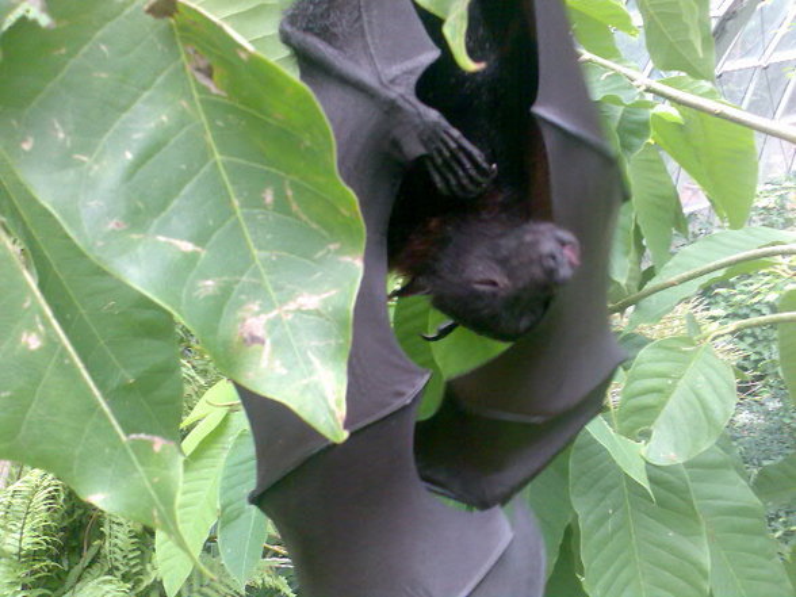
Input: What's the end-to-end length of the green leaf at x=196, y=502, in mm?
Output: Looks like 132 millimeters.
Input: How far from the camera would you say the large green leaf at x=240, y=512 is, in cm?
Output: Somewhere near 102.7 centimeters.
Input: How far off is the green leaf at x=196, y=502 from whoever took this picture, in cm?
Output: Roughly 102.4 centimeters.
